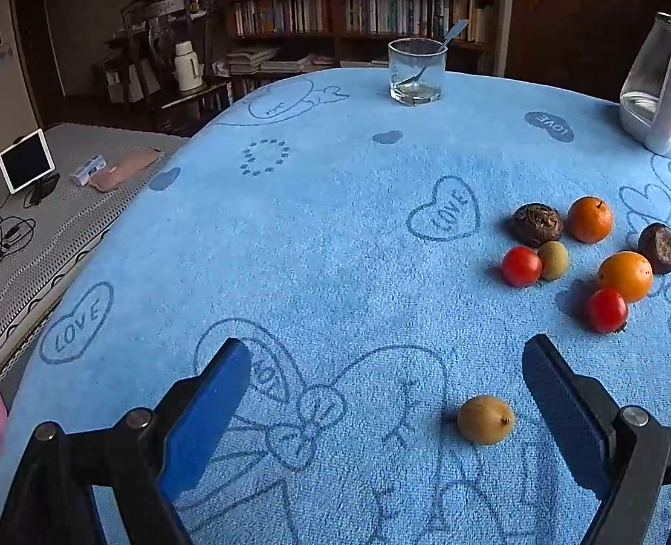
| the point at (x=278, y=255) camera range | 27 cm |
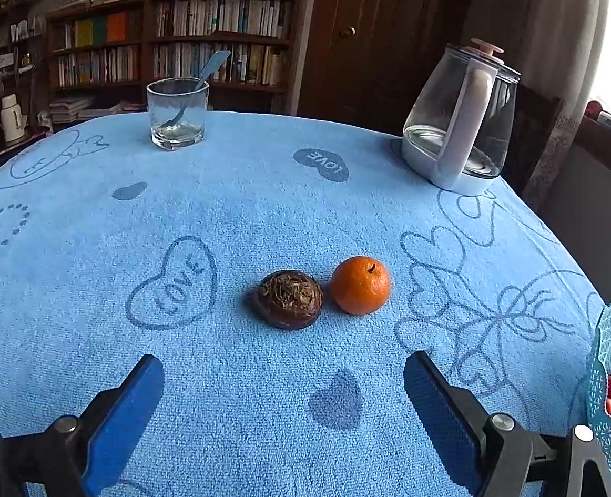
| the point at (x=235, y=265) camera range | 22 cm |
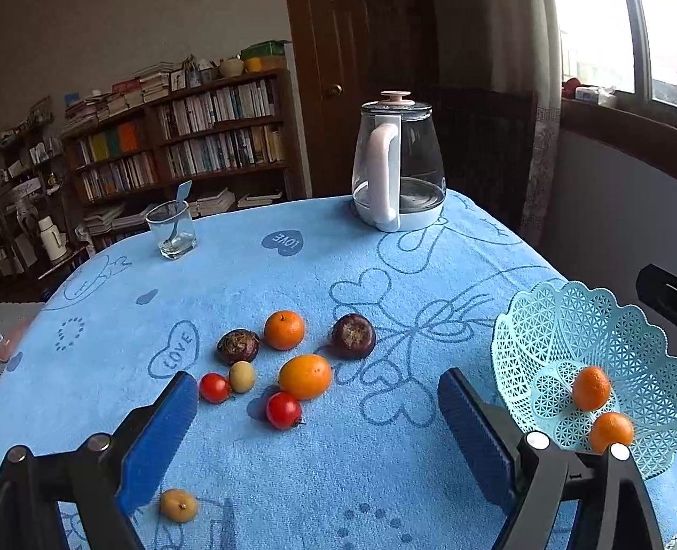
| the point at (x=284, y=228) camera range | 53 cm |
